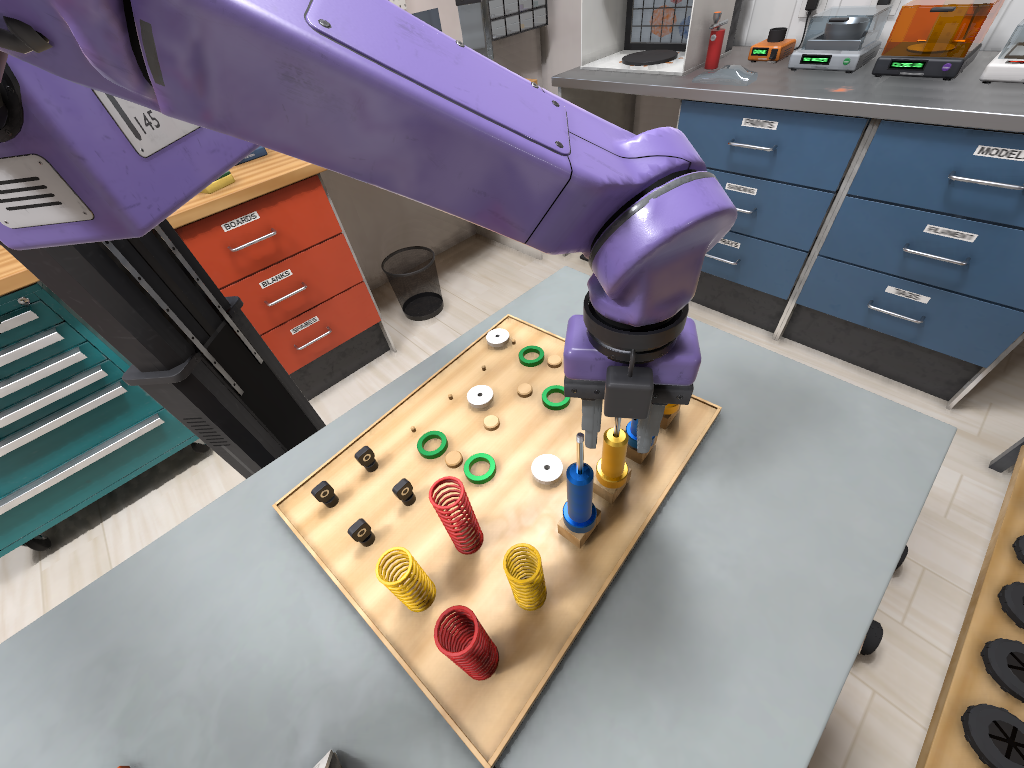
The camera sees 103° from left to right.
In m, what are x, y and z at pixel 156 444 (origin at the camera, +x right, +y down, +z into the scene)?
(-1.265, 0.215, 1.459)

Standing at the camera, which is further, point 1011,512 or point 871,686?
point 1011,512

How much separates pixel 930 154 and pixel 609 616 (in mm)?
1490

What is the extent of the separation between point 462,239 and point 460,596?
2521mm

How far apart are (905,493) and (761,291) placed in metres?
1.42

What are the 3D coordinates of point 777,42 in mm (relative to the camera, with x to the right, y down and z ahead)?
(955, -1228, 1474)

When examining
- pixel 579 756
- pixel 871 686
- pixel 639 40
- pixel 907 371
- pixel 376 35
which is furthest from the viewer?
pixel 639 40

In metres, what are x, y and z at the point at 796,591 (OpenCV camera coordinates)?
(0.264, 0.193, 0.381)

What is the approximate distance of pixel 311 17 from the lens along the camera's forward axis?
0.465 ft

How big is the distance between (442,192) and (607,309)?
0.407 feet

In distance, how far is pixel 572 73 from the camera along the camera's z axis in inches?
68.21

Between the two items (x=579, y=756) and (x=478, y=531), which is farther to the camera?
(x=478, y=531)

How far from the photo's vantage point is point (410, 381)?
2.071 ft

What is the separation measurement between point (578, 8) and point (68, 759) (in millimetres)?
2935

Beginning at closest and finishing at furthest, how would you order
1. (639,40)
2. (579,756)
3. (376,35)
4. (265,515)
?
(376,35) → (579,756) → (265,515) → (639,40)

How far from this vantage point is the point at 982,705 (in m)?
0.78

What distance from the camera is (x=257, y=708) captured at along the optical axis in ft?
1.21

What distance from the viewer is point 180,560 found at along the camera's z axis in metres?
0.47

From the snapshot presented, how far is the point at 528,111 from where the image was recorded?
7.21 inches

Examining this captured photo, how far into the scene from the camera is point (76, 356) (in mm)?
1171

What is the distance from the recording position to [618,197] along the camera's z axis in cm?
20.2

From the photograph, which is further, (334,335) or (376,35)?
(334,335)

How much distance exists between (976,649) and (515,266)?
2.16 metres
